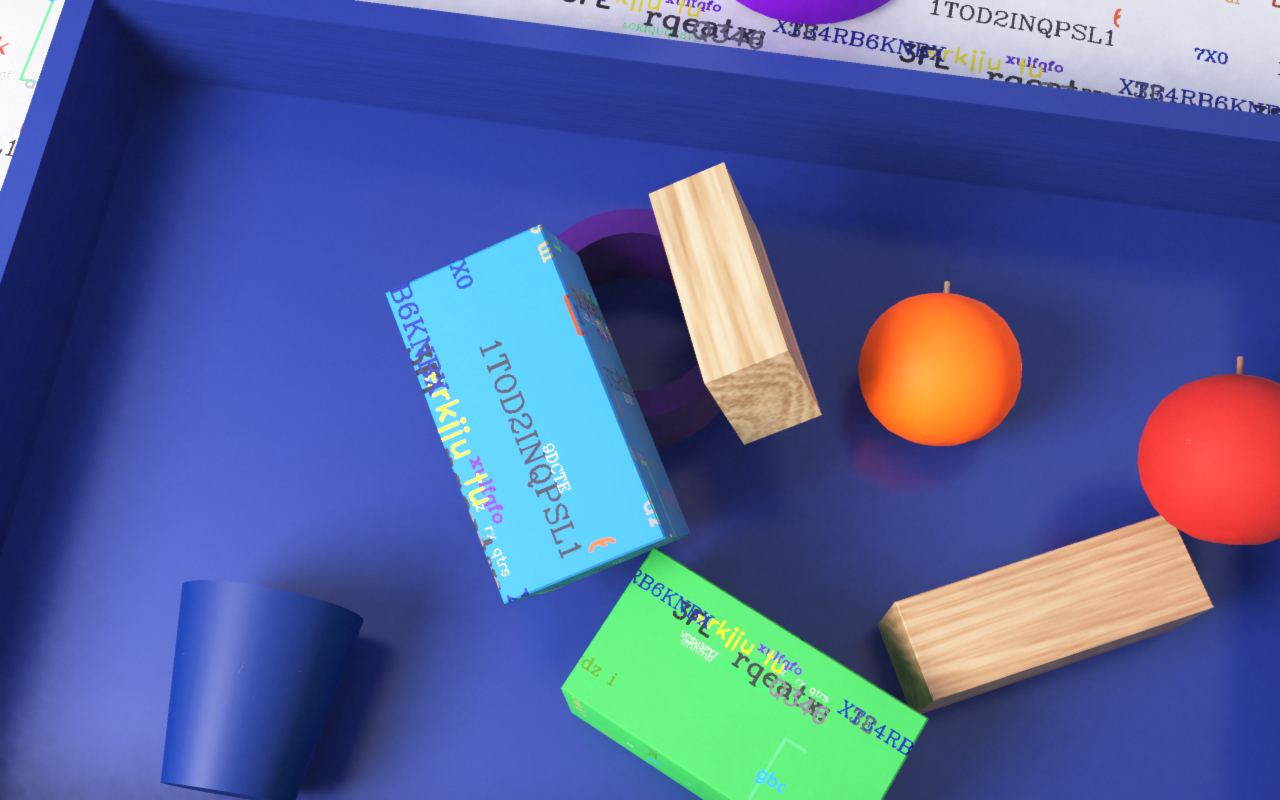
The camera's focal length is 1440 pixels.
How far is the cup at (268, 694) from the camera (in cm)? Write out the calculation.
True size ≈ 6.3 cm
Edges: (172, 679), (331, 705)
Size in pixels = √((331 - 172)² + (705 - 679)²) = 161 px
Distance = focal length · true size / size in pixels = 1440 · 6.3 / 161 = 56.3 cm
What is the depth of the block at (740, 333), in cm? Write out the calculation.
True size ≈ 11.2 cm
Edges: (686, 178), (774, 432)
Size in pixels = √((774 - 686)² + (432 - 178)²) = 269 px
Distance = focal length · true size / size in pixels = 1440 · 11.2 / 269 = 60.0 cm
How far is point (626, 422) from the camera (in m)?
0.556
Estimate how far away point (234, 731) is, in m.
0.557
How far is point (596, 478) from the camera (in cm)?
54.0
